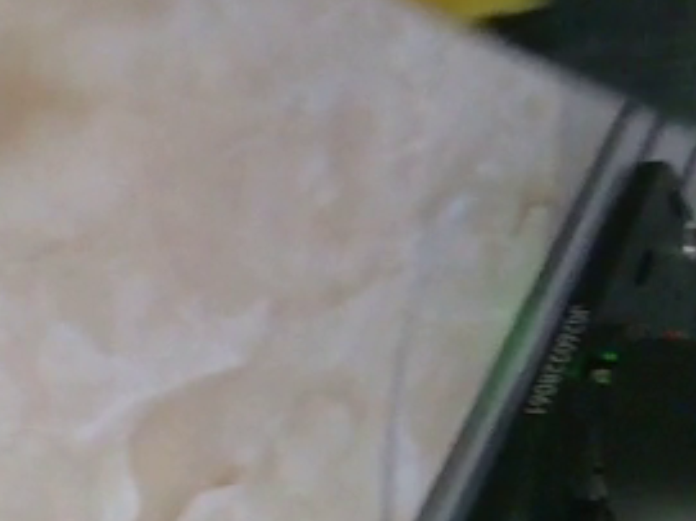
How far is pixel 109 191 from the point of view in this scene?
0.621ft

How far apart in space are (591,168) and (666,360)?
7.5 centimetres

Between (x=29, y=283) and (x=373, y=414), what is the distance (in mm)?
106

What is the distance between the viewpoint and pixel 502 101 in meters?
0.31

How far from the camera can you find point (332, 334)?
9.53 inches

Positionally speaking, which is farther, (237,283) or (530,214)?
(530,214)

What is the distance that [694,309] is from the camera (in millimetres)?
396

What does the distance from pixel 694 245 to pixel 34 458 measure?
287 millimetres

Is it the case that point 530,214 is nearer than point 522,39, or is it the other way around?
point 522,39

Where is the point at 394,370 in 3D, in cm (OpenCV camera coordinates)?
(1.1, 2.8, 26.1)

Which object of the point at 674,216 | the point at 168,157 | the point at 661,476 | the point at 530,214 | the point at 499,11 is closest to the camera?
the point at 499,11

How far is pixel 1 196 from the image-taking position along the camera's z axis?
6.70 inches

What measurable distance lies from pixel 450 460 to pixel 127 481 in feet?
0.37

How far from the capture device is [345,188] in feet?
0.81

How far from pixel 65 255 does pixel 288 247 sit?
0.06 metres

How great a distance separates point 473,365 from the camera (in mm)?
290

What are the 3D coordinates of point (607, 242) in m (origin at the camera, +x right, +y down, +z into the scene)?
(0.081, -0.006, 0.346)

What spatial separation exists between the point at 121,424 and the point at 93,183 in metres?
0.05

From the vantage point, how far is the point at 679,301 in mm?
384

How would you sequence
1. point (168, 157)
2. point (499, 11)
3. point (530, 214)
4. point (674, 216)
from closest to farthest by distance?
point (499, 11)
point (168, 157)
point (530, 214)
point (674, 216)

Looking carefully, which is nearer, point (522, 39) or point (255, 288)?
point (522, 39)

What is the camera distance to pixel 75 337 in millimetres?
182

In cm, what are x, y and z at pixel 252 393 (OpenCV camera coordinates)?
(-2.1, 2.9, 22.0)
